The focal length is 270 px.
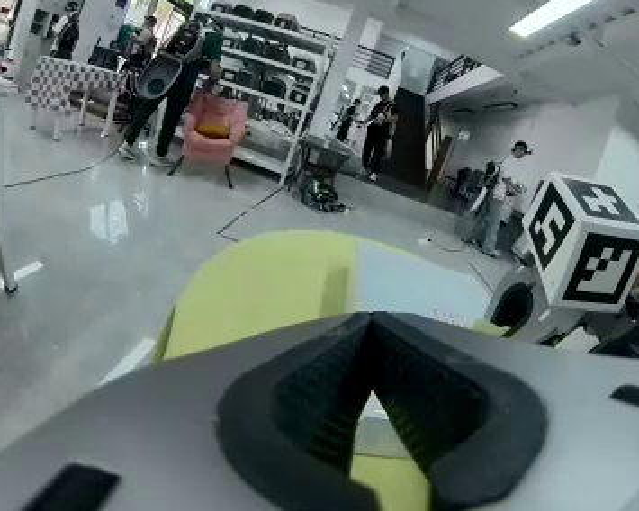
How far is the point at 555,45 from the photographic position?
5.744 ft

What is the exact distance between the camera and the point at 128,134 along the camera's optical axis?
91.62 inches

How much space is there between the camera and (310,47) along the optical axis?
2.736m

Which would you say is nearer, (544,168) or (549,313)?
(549,313)

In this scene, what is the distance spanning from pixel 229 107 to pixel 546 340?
3188 mm

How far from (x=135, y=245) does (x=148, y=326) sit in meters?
0.590

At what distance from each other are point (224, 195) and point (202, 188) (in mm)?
214

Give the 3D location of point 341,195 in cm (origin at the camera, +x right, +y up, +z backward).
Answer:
(28.5, 81.5, -365.6)

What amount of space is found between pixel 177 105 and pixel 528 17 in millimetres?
3300

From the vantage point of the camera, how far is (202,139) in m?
2.333

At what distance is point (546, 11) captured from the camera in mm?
1066

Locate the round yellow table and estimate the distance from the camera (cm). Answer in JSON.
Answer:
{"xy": [258, 272], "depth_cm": 39.9}

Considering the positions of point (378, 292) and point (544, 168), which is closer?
point (378, 292)

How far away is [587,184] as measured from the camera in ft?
0.465

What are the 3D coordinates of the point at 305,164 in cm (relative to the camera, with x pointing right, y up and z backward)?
(-20.5, 114.1, -334.5)

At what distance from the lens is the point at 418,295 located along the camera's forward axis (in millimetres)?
360

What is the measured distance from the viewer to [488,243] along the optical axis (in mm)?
3286

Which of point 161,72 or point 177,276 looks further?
point 161,72
